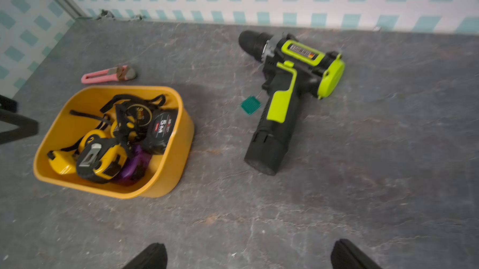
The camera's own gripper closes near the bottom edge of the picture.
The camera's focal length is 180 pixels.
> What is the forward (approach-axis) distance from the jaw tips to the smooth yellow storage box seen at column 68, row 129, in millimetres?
250 mm
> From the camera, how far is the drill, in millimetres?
267 mm
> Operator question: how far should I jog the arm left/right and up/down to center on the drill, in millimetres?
right by 76 mm, up by 74 mm
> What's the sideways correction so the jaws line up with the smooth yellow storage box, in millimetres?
left by 336 mm
